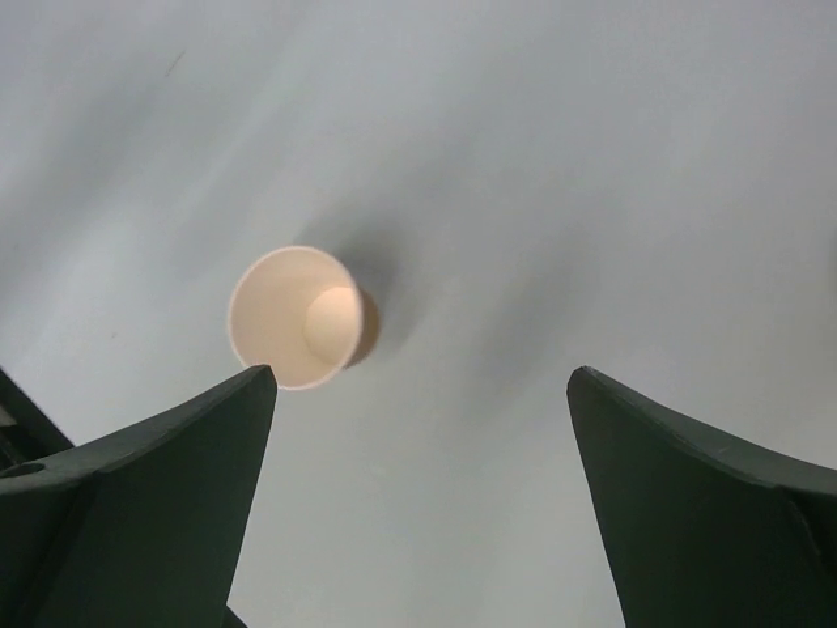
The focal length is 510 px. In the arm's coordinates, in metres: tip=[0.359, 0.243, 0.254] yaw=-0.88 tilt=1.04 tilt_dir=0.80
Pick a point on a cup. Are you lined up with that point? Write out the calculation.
Cup: at (298, 317)
Where the gripper would land if it went straight down: (483, 384)
Error right in the image ~ -0.134 m
Error up in the image ~ 0.051 m
Image right, in the arm's axes = (cos(yaw), sin(yaw)) = (cos(-0.88), sin(-0.88)) = (0.637, -0.771)
Image up, in the arm's axes = (-sin(yaw), cos(yaw)) = (0.771, 0.637)
Move = error right * image right + error up * image up = -0.134 * (0.637, -0.771) + 0.051 * (0.771, 0.637) = (-0.046, 0.136) m
Goal = tip + move = (0.359, 0.243) + (-0.046, 0.136) = (0.313, 0.379) m
Distance to move = sqrt((-0.046)**2 + 0.136**2) = 0.144 m
Lined up (within 0.02 m)? 0.144 >= 0.02, so no
